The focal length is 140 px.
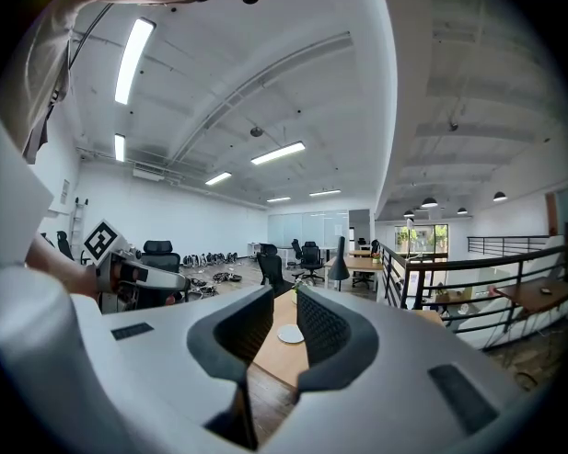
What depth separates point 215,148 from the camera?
3367 millimetres

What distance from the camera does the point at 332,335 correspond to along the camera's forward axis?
0.069 meters

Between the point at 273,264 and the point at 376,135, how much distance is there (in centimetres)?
364.8

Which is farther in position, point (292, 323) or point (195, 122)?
point (195, 122)

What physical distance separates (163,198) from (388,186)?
631.5 cm

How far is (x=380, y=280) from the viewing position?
266.6 cm

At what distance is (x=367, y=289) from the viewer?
2.749 meters

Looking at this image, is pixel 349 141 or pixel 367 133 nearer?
pixel 367 133

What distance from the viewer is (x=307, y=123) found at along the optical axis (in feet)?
8.305

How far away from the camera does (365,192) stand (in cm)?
496.7

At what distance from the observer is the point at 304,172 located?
4.988m

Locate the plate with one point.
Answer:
(290, 334)

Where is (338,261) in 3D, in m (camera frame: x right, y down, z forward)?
(0.352, 0.226, 0.853)

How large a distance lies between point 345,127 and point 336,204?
3409 mm

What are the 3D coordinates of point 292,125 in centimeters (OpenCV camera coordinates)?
(18.4, -224.4, 260.9)

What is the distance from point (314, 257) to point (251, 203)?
13.083 feet

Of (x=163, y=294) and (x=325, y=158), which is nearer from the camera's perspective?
(x=163, y=294)

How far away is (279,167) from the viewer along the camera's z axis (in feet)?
15.385
